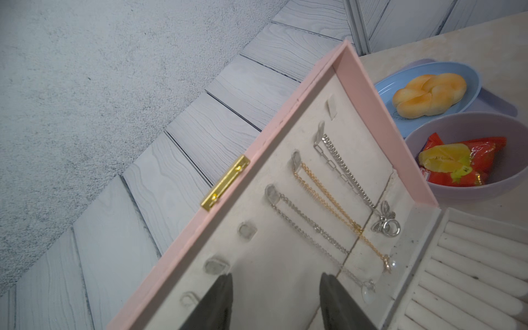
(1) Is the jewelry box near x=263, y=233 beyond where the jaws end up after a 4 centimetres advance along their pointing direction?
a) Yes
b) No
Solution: b)
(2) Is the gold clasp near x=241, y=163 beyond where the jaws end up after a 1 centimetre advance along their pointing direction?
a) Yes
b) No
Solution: a)
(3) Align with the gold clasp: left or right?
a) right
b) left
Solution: b)
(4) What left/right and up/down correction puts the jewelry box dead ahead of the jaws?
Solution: Left: 0.4 centimetres, then up: 1.1 centimetres.
